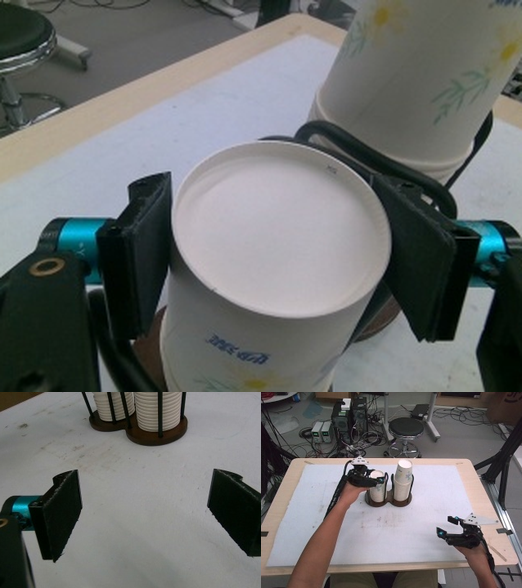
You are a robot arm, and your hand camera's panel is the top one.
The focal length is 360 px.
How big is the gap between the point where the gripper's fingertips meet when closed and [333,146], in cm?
4.7

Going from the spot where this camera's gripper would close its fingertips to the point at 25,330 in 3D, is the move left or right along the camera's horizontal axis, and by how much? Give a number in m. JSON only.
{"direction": "left", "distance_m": 0.037}

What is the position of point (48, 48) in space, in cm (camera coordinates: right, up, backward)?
(-52.3, 36.3, -83.2)

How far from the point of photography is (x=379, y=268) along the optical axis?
8.7cm

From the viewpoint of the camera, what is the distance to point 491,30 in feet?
0.367

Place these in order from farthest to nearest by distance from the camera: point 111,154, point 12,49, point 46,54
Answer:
point 46,54 > point 12,49 > point 111,154

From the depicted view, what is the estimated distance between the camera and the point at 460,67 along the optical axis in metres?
0.119

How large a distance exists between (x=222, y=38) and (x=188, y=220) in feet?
6.573

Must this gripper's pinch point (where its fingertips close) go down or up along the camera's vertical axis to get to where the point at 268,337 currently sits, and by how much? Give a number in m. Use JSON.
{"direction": "down", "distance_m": 0.024}

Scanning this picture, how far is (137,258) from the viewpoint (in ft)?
0.239

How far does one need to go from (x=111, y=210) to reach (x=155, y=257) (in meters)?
0.188

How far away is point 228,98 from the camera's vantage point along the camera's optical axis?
37.0 centimetres

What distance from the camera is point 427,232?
0.080 meters

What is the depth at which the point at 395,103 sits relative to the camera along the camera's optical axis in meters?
0.130

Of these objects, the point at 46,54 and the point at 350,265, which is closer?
the point at 350,265

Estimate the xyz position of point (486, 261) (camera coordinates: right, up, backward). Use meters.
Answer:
(0.049, -0.014, -0.079)

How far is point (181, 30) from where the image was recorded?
1.879 metres

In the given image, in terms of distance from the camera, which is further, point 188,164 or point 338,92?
point 188,164

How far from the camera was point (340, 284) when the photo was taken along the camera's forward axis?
8.4 centimetres

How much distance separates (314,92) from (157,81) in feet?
0.591

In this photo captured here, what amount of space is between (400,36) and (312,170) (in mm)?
56

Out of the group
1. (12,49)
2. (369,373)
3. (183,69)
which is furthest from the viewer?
(12,49)

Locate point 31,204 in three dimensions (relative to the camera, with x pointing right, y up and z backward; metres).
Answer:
(-0.164, -0.006, -0.242)

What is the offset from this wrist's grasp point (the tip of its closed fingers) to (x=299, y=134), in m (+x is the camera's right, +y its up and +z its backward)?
(0.014, 0.033, -0.038)

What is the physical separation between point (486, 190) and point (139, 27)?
6.368 feet

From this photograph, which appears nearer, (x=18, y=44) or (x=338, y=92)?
(x=338, y=92)

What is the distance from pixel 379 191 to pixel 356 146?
0.035 m
